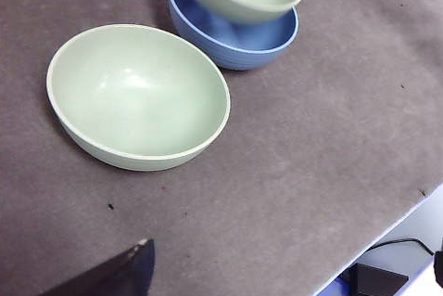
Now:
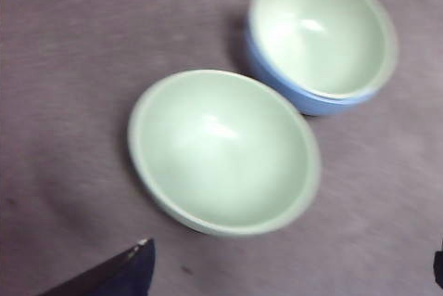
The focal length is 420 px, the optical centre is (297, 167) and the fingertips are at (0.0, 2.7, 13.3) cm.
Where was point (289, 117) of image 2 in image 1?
[207, 65]
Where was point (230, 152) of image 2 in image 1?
[148, 100]
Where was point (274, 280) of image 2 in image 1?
[198, 212]
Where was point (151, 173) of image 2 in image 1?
[70, 119]
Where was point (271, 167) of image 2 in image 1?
[192, 112]
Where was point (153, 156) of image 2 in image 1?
[72, 103]
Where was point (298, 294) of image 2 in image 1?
[222, 223]
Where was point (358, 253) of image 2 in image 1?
[281, 188]
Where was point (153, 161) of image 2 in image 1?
[72, 108]
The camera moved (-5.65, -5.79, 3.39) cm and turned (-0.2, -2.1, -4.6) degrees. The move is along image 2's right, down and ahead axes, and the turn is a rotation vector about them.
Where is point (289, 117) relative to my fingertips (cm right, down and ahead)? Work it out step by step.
Same point in image 1: (207, 65)
Lens distortion: small
Without the rotation = (207, 65) rotated by (0.2, 2.1, 4.6) degrees = (231, 58)
Parallax in y = 58 - 117 = -59 px
Pixels from centre = 58 - 167 = -109 px
Depth = (focal length * move down - pixels from centre * move ahead) / parallax = (420 * (-5.79) - (-109) * 3.39) / (-59) = (-2431.8 - (-369.51)) / (-59) = -2062.29 / (-59) = 35.0 cm
Right of the camera = (x - centre x) * depth / focal length = (289 - 297) * 35.0 / 420 = -0.7 cm
Down from the camera = (y - centre y) * depth / focal length = (117 - 167) * 35.0 / 420 = -4.2 cm
Offset = (right, down, depth) - fingertips = (-0.7, -4.2, 35.0) - (0.0, 2.7, 13.3) = (-0.7, -6.9, 21.7) cm
Between the fingers? no
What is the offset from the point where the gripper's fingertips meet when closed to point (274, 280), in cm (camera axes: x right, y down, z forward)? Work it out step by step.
Same point in image 1: (198, 212)
Lens distortion: small
Without the rotation = (198, 212) rotated by (0.2, 2.1, 4.6) degrees = (211, 203)
Parallax in y = 203 - 280 = -77 px
Pixels from centre = 203 - 167 = 36 px
Depth = (focal length * move down - pixels from centre * move ahead) / parallax = (420 * (-5.79) - 36 * 3.39) / (-77) = (-2431.8 - 122.04) / (-77) = -2553.84 / (-77) = 33.2 cm
Right of the camera = (x - centre x) * depth / focal length = (274 - 297) * 33.2 / 420 = -1.8 cm
Down from the camera = (y - centre y) * depth / focal length = (280 - 167) * 33.2 / 420 = 8.9 cm
Offset = (right, down, depth) - fingertips = (-1.8, 8.9, 33.2) - (0.0, 2.7, 13.3) = (-1.8, 6.2, 19.9) cm
Between the fingers? no
